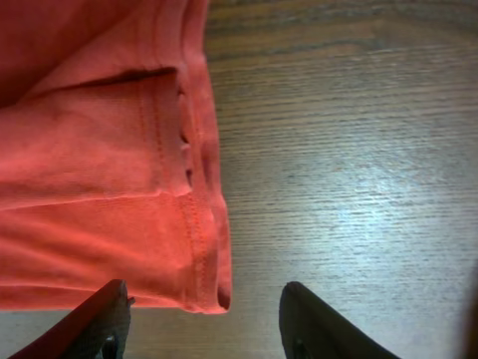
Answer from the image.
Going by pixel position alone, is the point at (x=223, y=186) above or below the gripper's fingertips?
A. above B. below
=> A
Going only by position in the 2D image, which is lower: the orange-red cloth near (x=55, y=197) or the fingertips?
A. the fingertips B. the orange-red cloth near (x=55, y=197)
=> A
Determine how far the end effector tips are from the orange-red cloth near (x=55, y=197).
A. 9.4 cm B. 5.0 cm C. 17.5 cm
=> A
